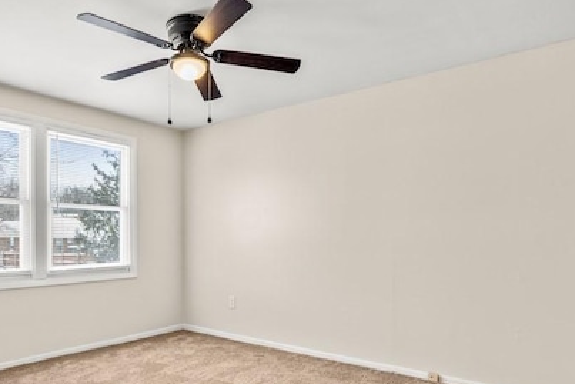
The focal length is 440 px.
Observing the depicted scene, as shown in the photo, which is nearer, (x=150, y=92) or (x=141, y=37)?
(x=141, y=37)

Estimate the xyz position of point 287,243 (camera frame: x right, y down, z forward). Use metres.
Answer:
(-0.02, 0.51, 4.32)

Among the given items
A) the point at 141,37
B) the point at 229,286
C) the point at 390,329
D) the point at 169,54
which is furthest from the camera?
the point at 229,286

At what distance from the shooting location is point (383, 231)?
381 centimetres

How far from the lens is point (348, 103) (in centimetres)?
406

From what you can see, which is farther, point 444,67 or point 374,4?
point 444,67

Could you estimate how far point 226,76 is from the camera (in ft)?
11.6

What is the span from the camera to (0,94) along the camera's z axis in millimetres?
3437

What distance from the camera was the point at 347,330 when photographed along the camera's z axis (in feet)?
12.8

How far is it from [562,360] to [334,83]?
2.54 metres

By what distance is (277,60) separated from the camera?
253 cm

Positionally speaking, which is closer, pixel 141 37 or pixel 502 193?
pixel 141 37

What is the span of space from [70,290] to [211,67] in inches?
95.1

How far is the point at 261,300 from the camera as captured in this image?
14.6 ft

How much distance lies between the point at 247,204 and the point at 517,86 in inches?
98.2

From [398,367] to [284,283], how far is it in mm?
1259

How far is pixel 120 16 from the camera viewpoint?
2505 mm

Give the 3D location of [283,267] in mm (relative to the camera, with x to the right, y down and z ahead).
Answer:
(-58, 752, 4330)

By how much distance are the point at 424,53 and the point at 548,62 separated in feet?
2.53

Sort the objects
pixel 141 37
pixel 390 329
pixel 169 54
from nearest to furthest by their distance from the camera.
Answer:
pixel 141 37 < pixel 169 54 < pixel 390 329

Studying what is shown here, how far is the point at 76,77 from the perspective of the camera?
336cm

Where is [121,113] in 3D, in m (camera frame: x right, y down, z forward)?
(-1.70, -0.80, 4.38)

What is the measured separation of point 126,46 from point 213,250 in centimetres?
257
